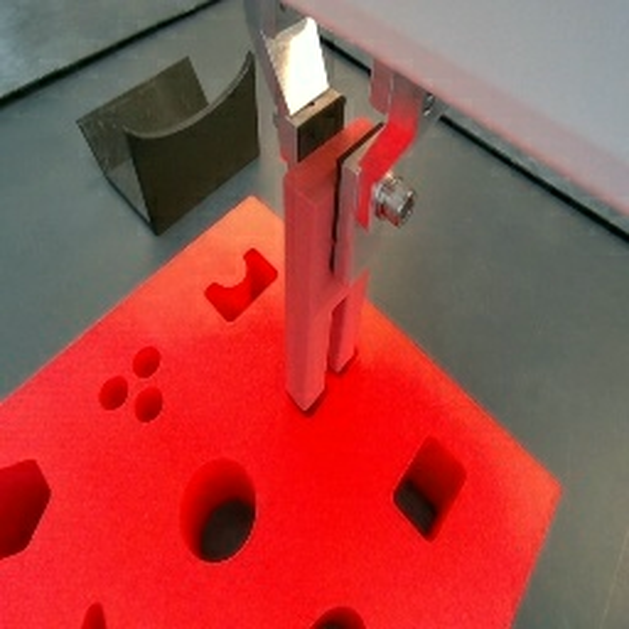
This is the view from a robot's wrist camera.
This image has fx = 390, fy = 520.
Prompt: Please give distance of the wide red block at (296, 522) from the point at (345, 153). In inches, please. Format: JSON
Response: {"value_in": 4.9}

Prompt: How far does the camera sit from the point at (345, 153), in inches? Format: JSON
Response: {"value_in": 4.8}

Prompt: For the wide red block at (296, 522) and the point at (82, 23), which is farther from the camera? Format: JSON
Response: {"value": "point at (82, 23)"}

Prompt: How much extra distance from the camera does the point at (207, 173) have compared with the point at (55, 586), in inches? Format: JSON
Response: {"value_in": 6.8}

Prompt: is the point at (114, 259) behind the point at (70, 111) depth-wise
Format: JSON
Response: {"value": false}

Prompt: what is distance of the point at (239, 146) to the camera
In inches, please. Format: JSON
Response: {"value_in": 13.7}

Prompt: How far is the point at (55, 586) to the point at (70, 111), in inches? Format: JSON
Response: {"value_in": 14.6}

